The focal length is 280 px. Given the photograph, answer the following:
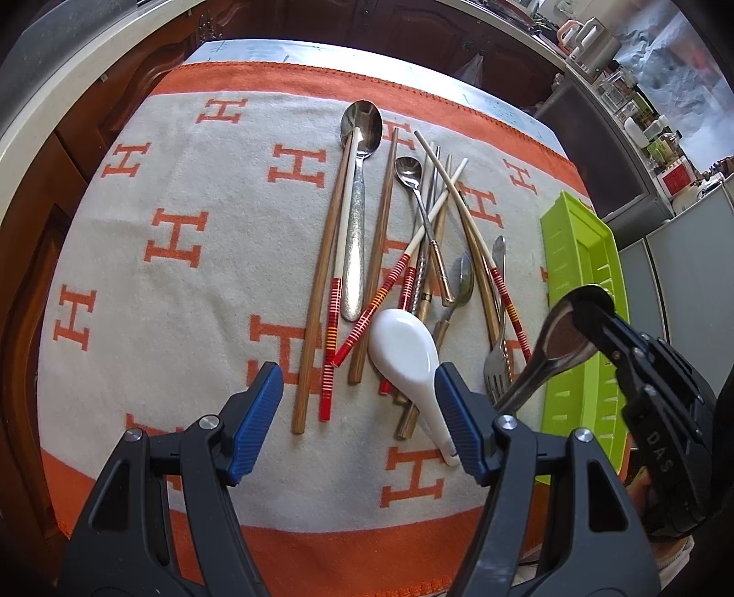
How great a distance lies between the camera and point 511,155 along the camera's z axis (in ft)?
1.00

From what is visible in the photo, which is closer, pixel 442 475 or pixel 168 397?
pixel 168 397

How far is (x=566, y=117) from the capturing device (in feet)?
2.19

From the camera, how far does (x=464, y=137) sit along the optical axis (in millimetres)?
286

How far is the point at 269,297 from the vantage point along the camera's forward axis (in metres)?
0.17

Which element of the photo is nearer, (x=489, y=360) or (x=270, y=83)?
(x=489, y=360)

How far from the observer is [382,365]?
0.17 metres

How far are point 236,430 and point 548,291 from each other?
287 millimetres

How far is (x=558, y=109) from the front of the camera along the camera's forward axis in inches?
27.29

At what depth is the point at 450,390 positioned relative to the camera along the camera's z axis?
0.10 metres

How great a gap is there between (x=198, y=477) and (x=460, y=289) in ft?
0.67

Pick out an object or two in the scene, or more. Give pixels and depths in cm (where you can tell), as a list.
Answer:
- green tray [583, 257]
- white ceramic spoon [404, 349]: 16.9 cm
- orange-and-grey cloth [184, 285]: 16.1 cm
- large metal spoon [360, 124]: 22.4 cm
- fork [498, 368]: 18.6 cm

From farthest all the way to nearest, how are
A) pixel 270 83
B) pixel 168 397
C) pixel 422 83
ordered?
pixel 422 83 → pixel 270 83 → pixel 168 397

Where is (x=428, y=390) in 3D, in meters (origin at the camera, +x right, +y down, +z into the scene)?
(0.042, 0.062, 0.160)

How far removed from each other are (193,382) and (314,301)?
0.09 m

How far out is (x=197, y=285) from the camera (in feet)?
0.54

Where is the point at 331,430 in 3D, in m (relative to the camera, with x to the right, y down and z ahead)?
(-0.017, 0.087, 0.156)

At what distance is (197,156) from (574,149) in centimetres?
104.8
